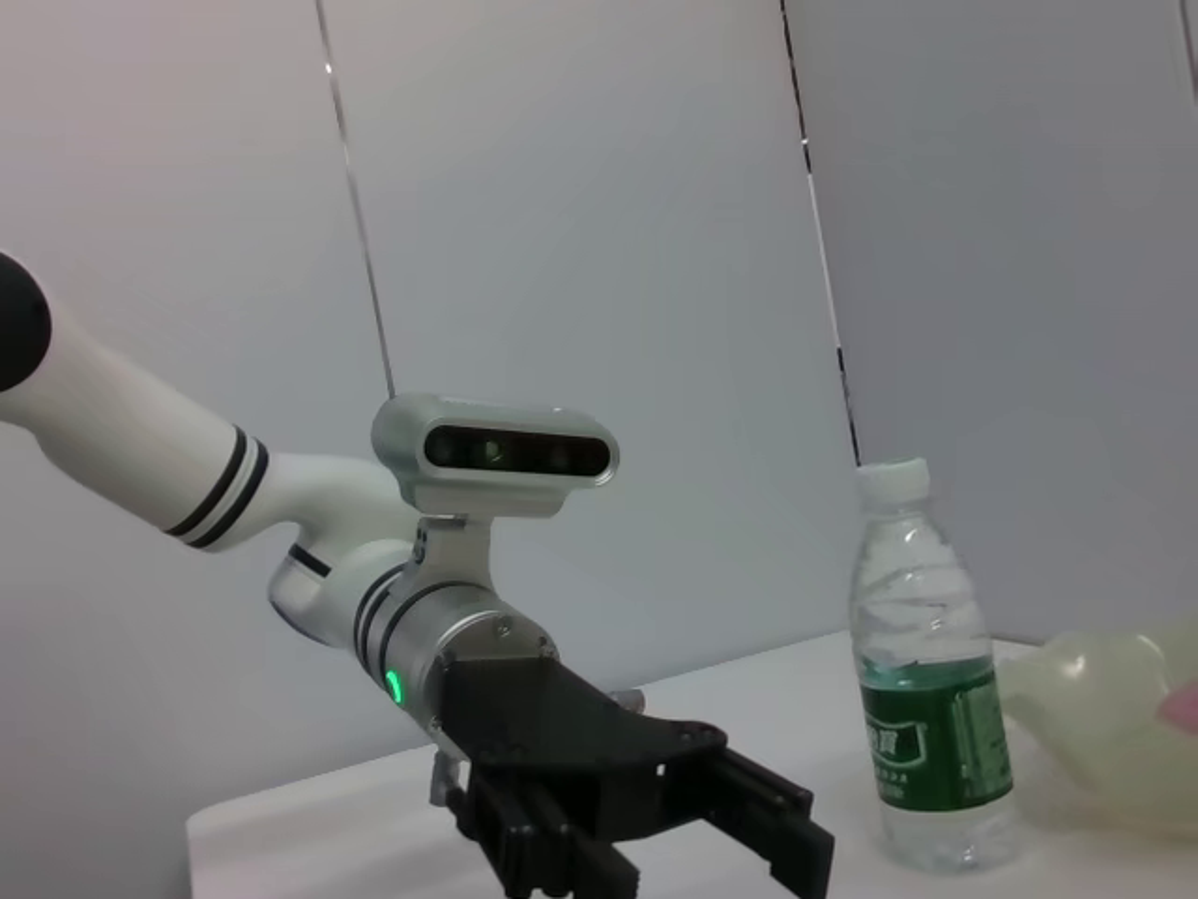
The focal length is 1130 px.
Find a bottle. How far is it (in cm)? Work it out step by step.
Position in the image: (921, 641)
Edges: (859, 677), (991, 656)
Apparent size = √((991 − 859)² + (677 − 656)²) = 134 px
Actual size ≈ 5.7 cm
Distance = focal length × actual size ÷ apparent size = 1130 × 5.7 ÷ 134 = 48.1 cm
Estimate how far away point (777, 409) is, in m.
1.01
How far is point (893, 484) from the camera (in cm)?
50.0
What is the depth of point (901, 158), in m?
0.90
